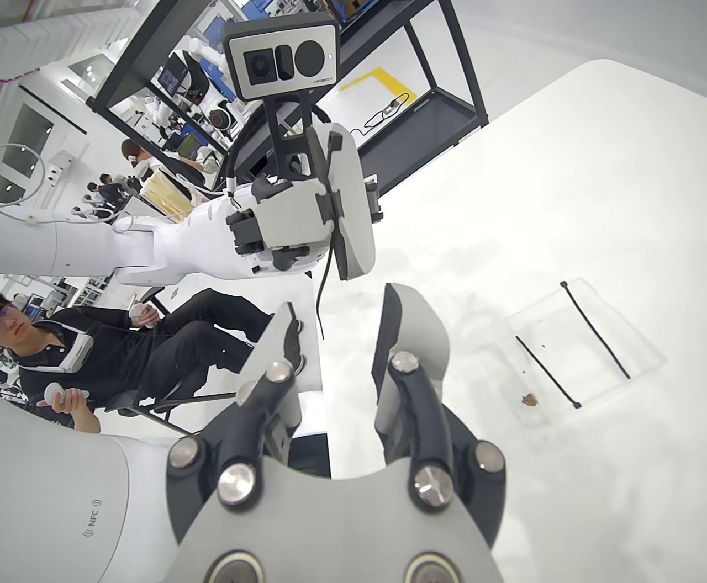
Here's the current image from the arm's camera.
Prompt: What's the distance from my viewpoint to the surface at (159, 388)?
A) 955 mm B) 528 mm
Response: A

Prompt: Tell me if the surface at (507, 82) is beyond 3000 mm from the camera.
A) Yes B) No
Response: B

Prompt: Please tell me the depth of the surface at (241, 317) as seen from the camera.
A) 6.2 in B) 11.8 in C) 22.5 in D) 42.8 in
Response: D

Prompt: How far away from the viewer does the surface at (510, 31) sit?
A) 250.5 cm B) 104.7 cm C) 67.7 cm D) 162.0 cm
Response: D

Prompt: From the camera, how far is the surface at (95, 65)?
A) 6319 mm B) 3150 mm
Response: B

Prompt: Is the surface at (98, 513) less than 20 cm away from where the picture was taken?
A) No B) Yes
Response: A

